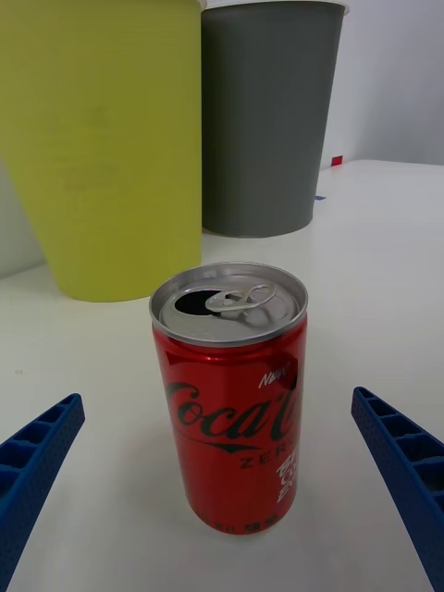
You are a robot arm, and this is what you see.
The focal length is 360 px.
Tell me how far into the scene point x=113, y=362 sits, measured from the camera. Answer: 10.3 in
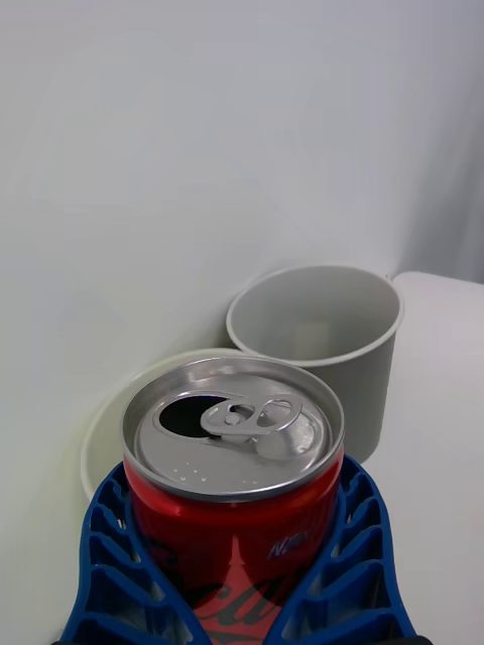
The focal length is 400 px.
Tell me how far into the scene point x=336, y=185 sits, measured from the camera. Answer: 24.0 in
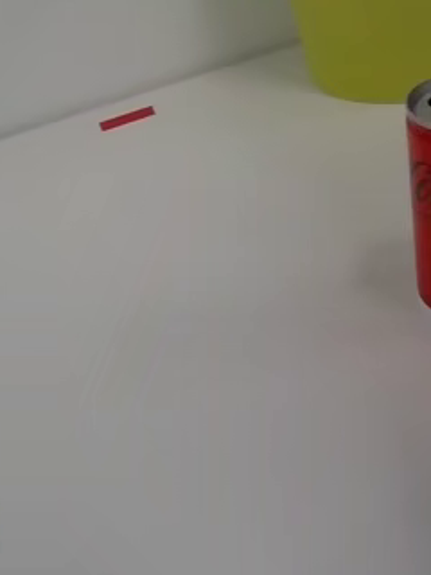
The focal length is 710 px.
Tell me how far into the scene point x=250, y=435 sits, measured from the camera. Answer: 11.7 in
